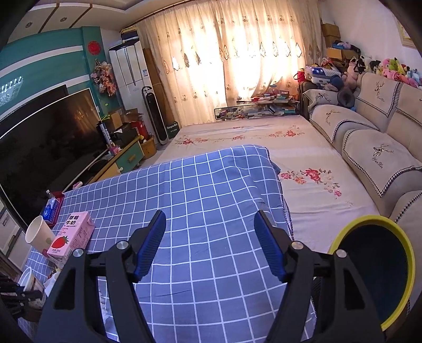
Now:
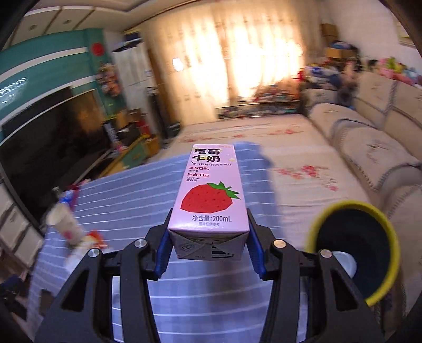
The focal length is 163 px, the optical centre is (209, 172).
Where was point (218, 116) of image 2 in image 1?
[216, 117]
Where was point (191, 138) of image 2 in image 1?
[188, 139]
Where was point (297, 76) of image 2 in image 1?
[297, 76]
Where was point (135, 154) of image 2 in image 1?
[130, 155]
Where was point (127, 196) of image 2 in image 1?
[112, 209]
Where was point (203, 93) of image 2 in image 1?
[201, 93]
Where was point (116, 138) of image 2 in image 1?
[112, 139]
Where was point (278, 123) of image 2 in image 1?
[278, 125]
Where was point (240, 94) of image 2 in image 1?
[238, 94]
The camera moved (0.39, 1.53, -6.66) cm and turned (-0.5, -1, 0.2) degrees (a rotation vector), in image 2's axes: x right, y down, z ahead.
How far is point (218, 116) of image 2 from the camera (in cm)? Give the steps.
In image 1: (216, 117)
Lens distortion: small
Corrected for the turn = (216, 117) rotated by (0.5, 1, -0.2) degrees = (219, 115)
Parallax in x = 219 - 218 = 1 px, too small to triangulate
Depth ~ 244.9 cm
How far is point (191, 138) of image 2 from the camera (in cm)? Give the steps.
In image 1: (188, 139)
Lens distortion: small
Corrected for the turn = (188, 139) rotated by (0.5, 1, -0.2) degrees = (191, 138)
Parallax in x = 191 - 191 = 0 px, too small to triangulate
Depth ~ 204.0 cm
